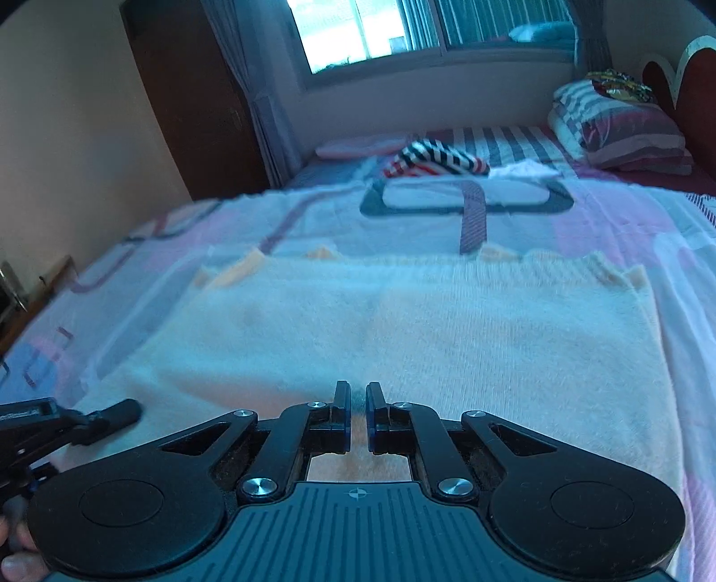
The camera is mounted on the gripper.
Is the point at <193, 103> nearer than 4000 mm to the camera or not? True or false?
True
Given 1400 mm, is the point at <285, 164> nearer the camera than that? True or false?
False
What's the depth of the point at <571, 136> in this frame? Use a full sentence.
Seen from the camera, the point at <571, 136> lies at a depth of 1019 mm.
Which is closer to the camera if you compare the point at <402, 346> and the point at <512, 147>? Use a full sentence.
Of the point at <402, 346> and the point at <512, 147>, the camera is closer to the point at <402, 346>.
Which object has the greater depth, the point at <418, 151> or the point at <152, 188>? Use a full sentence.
Ranking the point at <418, 151> and the point at <152, 188> by depth, the farther comes out as the point at <152, 188>.
